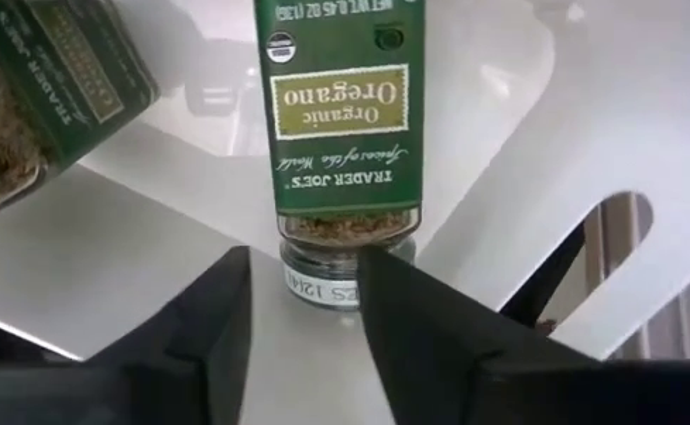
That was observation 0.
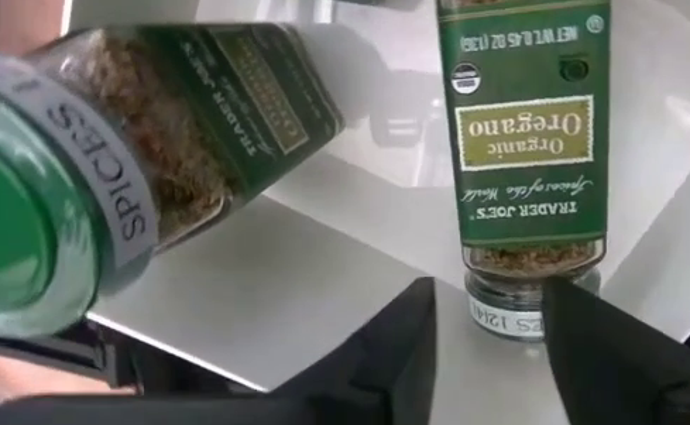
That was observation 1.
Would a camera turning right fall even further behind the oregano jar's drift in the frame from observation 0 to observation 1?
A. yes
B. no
B
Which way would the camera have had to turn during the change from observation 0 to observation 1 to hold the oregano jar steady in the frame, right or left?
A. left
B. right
B
